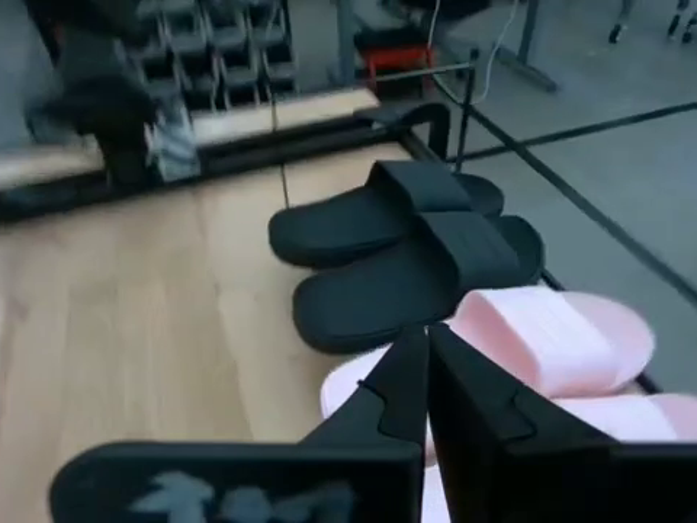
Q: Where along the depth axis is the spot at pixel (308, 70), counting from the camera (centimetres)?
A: 273.8 cm
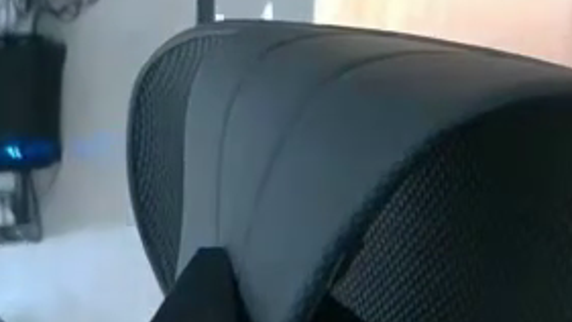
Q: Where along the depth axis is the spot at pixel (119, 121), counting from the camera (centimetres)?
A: 210.2 cm
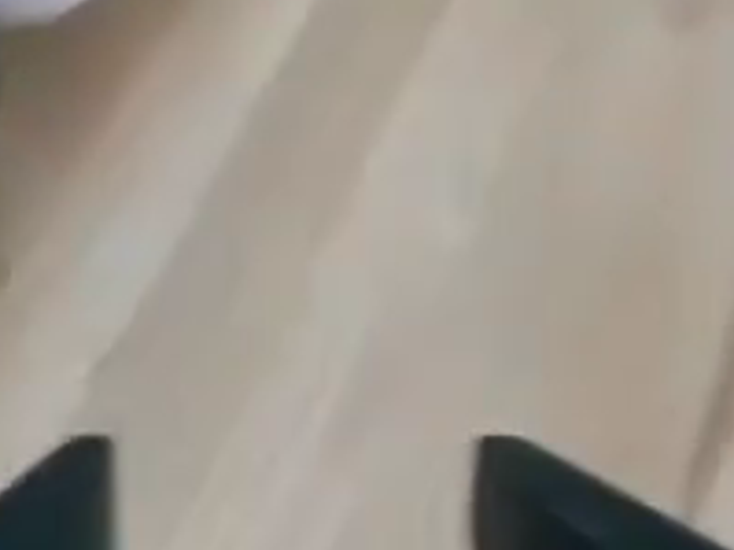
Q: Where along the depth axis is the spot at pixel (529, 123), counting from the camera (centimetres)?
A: 46.9 cm
